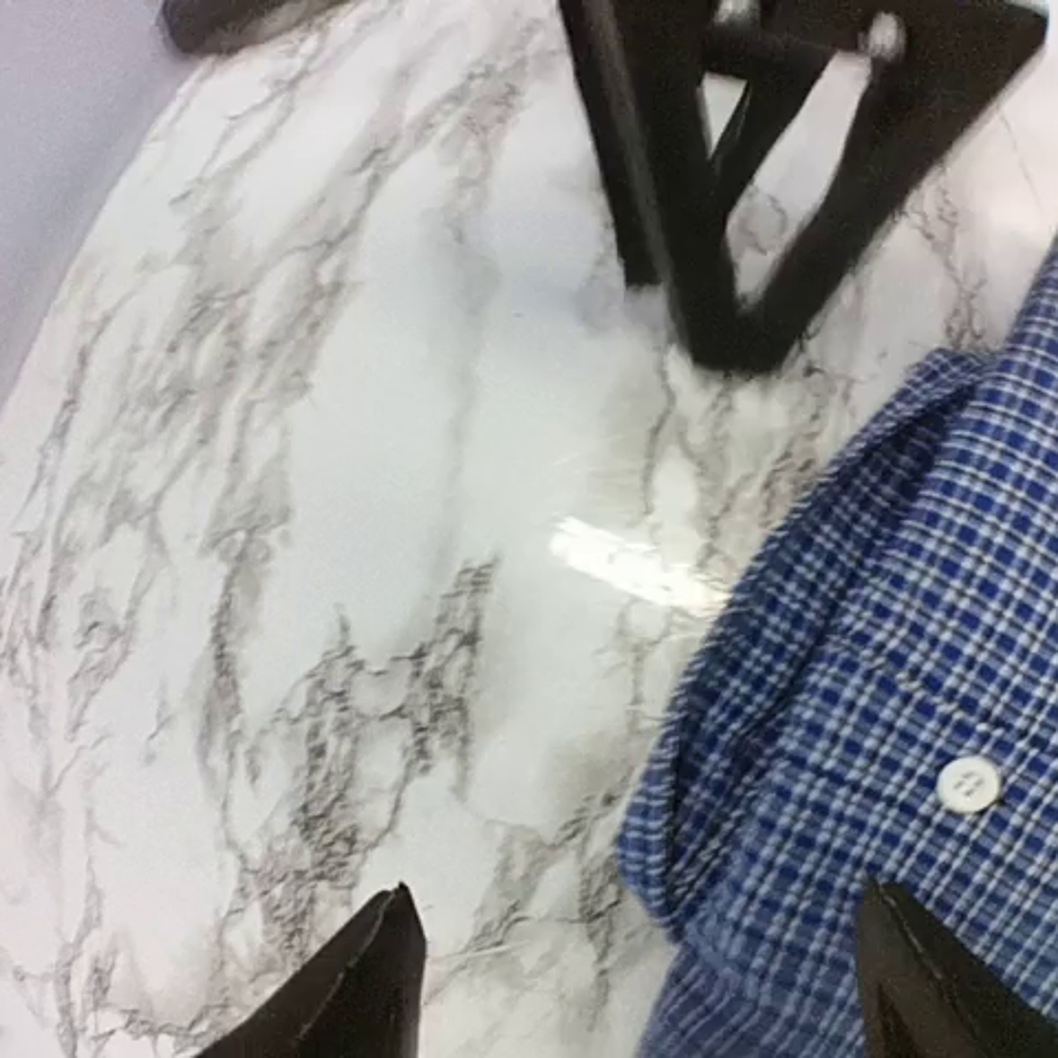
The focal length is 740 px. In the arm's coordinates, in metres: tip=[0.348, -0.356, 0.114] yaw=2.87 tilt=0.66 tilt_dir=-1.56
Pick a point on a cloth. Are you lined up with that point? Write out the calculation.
Cloth: at (1050, 571)
Spot straight below the gripper: (712, 825)
Gap right in the image ≈ 0.076 m
Gap up in the image ≈ 0.054 m
Image right, in the arm's axes = (cos(yaw), sin(yaw)) = (cos(2.87), sin(2.87)) = (-0.963, 0.268)
Image up, in the arm's axes = (-sin(yaw), cos(yaw)) = (-0.268, -0.963)
Move = gap right × image right + gap up × image up = 0.076 × (-0.963, 0.268) + 0.054 × (-0.268, -0.963) = (-0.088, -0.032) m
New position = tip + move = (0.348, -0.356) + (-0.088, -0.032) = (0.260, -0.388) m
Length of the move = √((-0.088)² + (-0.032)²) = 0.094 m
Lined up (within 0.02 m)? 0.094 ≥ 0.02, so no
